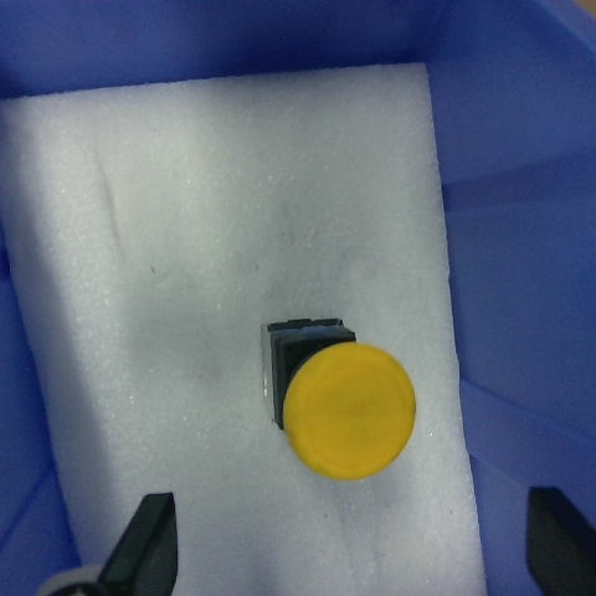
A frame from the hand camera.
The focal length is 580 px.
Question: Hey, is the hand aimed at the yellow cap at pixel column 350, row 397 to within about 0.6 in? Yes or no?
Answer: No.

